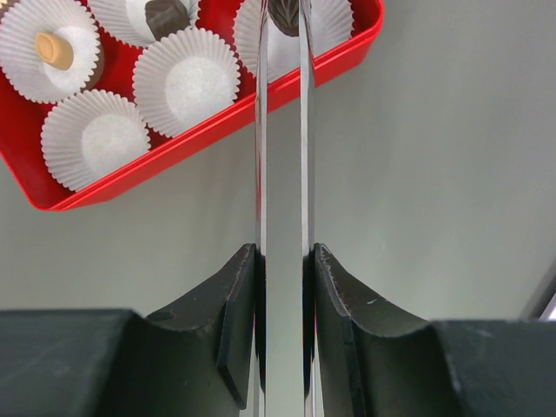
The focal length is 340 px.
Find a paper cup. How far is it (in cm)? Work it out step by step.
Position in the image: (95, 132)
Opposite edges: (45, 160), (136, 108)
Size in the image = √((136 - 45)² + (160 - 108)²) = 105 px
Real size ≈ 7.4 cm
Distance from the camera = focal length × real size / size in the image = 340 × 7.4 / 105 = 24.0 cm
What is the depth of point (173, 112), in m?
0.257
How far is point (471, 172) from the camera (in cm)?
25.3
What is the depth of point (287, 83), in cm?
20.1
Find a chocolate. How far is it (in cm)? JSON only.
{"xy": [167, 16], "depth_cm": 23.1}
